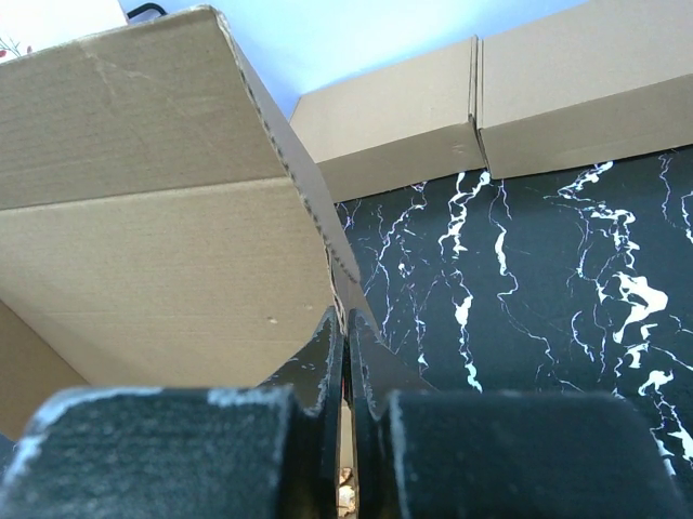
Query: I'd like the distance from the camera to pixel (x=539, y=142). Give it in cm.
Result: 38.5 centimeters
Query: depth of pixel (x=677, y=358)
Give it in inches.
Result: 10.3 inches
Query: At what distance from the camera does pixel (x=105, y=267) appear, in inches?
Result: 7.9 inches
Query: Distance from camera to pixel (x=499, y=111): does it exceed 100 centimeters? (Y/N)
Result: N
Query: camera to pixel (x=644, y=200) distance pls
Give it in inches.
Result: 13.4 inches
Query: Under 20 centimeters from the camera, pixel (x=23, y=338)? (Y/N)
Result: N
